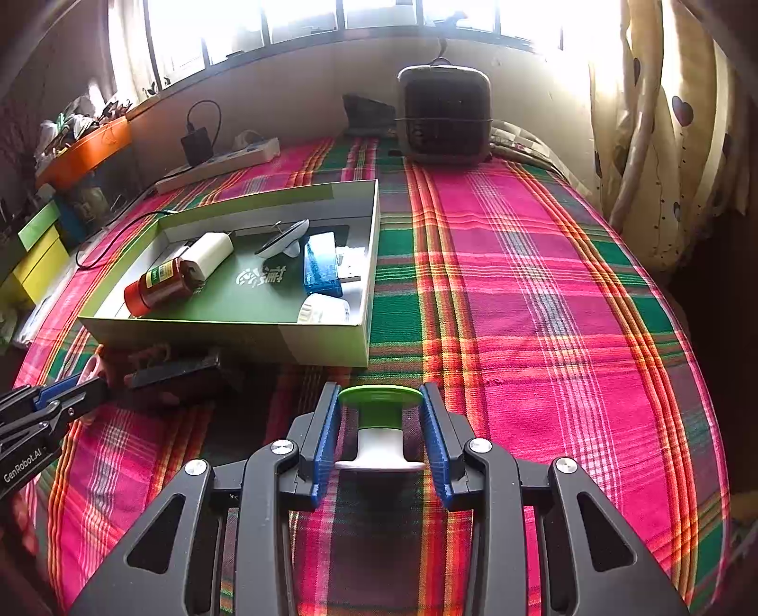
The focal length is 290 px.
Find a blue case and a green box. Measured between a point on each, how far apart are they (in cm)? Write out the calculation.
Blue case: pixel (320, 259), depth ≈ 18.1 cm
Green box: pixel (272, 336), depth ≈ 13.1 cm
Difference across the image ≈ 4.7 cm
Depth difference = 18.1 - 13.1 = 5.0 cm
Straight-line distance = √(difference across the image² + depth difference²) = √(4.7² + 5.0²) = 6.9 cm
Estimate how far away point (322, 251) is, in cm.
18.6
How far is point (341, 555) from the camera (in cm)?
8.9
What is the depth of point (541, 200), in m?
0.26
